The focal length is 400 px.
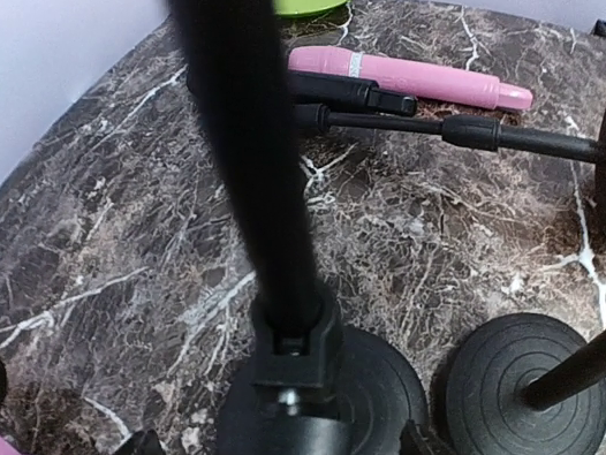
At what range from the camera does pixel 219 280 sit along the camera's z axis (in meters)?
0.264

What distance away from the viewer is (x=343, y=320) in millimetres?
237

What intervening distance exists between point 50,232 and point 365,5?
19.83 inches

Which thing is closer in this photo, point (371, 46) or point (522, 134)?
point (522, 134)

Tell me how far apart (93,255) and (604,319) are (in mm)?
386

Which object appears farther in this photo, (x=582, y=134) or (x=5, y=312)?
(x=582, y=134)

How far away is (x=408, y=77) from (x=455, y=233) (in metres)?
0.158

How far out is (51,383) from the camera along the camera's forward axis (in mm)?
227

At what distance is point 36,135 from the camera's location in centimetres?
44.3

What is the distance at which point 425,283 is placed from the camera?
244 mm

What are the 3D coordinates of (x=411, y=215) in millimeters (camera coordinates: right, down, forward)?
(78, -8, 277)

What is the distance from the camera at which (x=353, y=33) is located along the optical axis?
45.5 centimetres

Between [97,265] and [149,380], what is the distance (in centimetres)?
11.3

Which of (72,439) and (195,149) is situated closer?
(72,439)

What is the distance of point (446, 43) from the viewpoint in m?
0.423

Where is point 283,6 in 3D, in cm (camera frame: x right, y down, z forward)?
(-2.3, -32.5, 51.9)

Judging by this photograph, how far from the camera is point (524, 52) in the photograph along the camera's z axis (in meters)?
0.401

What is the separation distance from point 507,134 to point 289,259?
0.246 meters

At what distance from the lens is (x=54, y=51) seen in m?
0.434

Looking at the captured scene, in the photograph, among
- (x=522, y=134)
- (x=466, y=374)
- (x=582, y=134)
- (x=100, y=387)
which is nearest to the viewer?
(x=466, y=374)

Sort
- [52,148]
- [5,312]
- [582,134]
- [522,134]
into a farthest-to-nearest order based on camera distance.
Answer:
[52,148], [582,134], [5,312], [522,134]

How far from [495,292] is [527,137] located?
10.9 centimetres

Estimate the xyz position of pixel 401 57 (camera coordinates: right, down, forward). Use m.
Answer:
(0.113, -0.192, 0.410)
